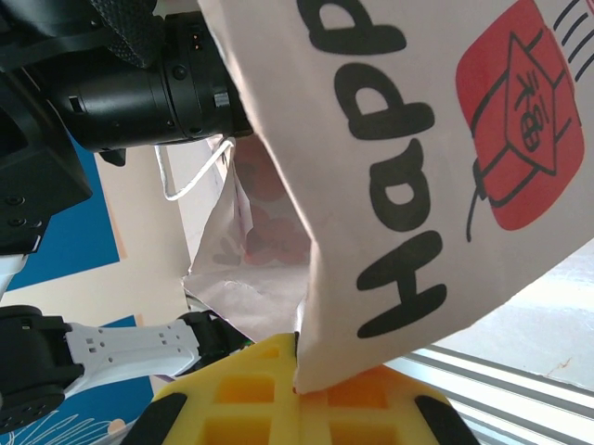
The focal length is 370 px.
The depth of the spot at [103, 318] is 77 cm.
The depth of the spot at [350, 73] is 6 cm.
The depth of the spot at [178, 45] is 15 cm.
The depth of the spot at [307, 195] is 6 cm.
